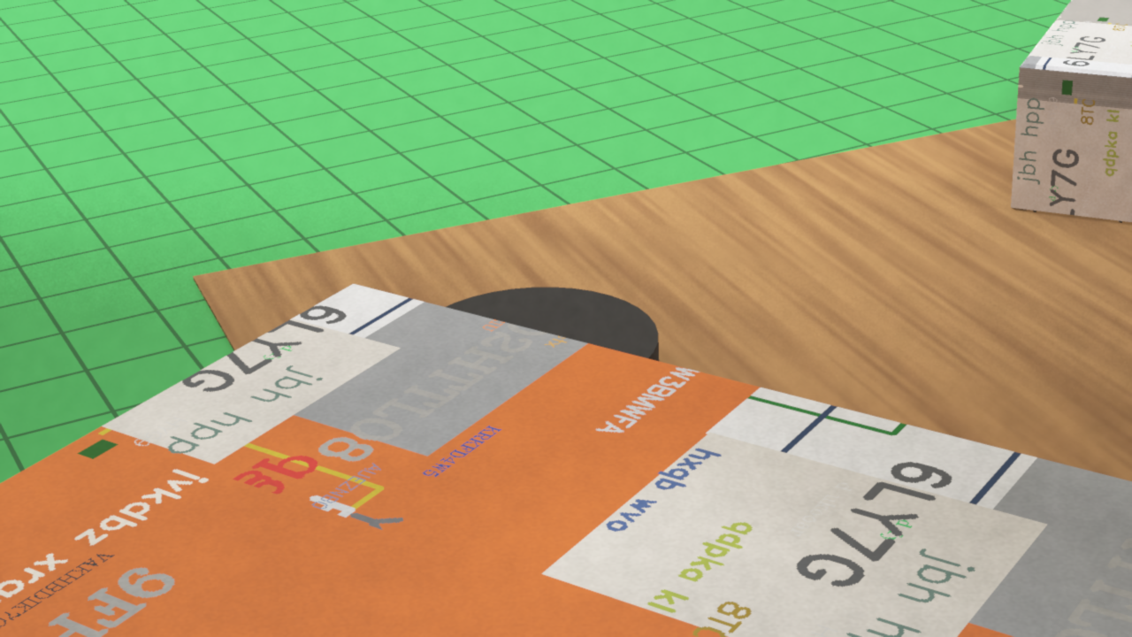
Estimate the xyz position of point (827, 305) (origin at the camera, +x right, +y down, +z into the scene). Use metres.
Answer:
(0.058, -0.003, 0.415)

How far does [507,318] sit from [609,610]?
143mm

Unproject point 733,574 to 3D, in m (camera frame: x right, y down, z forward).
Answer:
(0.023, 0.035, 0.258)

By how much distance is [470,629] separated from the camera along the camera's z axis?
24.9 cm

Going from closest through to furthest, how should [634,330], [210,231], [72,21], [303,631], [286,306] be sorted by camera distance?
[303,631], [634,330], [286,306], [210,231], [72,21]

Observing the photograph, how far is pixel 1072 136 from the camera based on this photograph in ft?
1.462

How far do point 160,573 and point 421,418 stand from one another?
2.15 inches

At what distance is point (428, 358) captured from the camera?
0.323 metres

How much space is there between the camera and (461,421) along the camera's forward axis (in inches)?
11.88

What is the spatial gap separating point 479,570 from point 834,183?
0.243 metres

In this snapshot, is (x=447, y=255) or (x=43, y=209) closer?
(x=447, y=255)

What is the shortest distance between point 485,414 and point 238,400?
4.2 cm

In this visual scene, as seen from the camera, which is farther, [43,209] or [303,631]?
[43,209]

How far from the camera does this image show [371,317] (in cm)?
33.9

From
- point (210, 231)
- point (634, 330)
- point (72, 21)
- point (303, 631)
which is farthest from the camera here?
point (72, 21)

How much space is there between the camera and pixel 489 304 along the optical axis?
0.394 m

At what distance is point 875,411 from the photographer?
1.214 feet

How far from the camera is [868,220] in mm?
458

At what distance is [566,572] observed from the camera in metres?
0.261

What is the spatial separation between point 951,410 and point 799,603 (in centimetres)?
12.8

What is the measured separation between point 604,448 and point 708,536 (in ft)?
0.099

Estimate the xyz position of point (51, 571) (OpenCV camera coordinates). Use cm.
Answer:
(-7.3, 3.6, 26.7)
